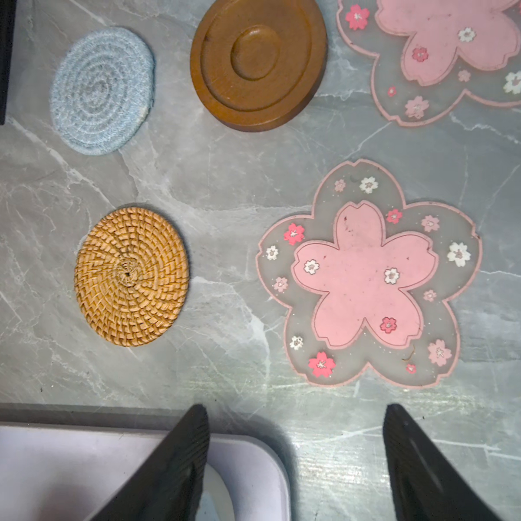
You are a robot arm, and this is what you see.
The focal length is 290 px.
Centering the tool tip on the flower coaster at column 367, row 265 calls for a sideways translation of 5.0cm to the right.
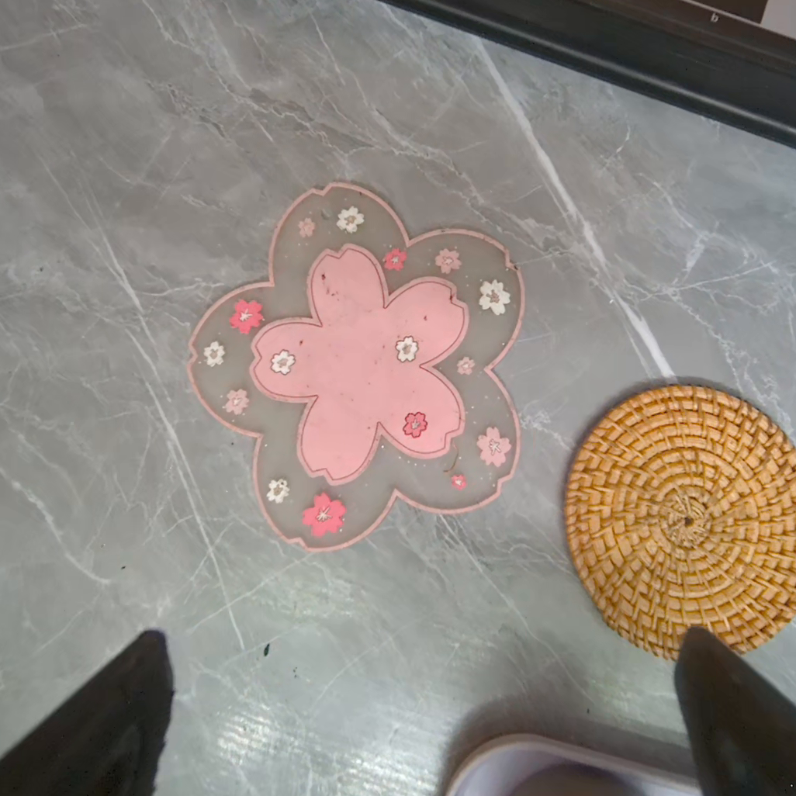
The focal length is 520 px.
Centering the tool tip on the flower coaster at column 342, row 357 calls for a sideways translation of 3.9cm to the left.
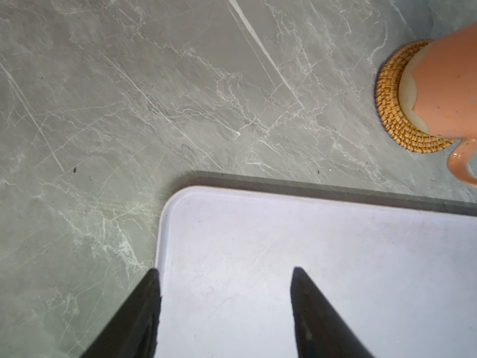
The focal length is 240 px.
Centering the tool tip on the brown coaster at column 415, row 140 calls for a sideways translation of 19.2cm to the right.
